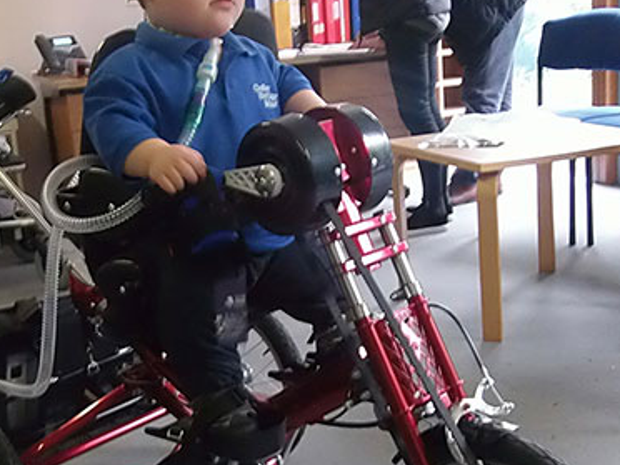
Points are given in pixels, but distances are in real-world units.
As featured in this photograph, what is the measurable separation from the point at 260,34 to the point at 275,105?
18.4 inches

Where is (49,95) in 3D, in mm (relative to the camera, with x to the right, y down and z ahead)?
(-1051, -549, 4052)

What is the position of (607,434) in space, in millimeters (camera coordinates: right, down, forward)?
(601, 409, 2060)

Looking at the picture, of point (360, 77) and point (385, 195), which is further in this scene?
point (360, 77)

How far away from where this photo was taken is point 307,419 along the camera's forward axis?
141 centimetres

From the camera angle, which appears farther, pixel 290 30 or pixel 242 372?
pixel 290 30

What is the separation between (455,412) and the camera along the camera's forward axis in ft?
4.04

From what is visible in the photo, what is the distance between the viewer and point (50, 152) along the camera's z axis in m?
4.31

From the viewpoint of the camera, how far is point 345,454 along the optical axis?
207 cm

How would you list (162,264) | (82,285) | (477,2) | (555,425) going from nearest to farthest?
(162,264)
(82,285)
(555,425)
(477,2)

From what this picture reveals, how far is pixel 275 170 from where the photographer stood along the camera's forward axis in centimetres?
116

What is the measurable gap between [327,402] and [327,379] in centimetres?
3

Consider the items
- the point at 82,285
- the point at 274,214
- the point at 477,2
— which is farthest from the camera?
the point at 477,2

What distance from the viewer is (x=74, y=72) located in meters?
4.02

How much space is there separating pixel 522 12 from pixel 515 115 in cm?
105

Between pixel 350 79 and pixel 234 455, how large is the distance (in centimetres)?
297

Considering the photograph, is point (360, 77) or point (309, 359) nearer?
point (309, 359)

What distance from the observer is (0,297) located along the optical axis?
11.0ft

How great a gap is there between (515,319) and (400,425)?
1.58 meters

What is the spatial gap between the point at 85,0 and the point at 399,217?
1.96 metres

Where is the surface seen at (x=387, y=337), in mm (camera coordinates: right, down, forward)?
(96, 131, 1257)

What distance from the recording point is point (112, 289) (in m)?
1.46

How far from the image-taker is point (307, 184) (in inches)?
45.2
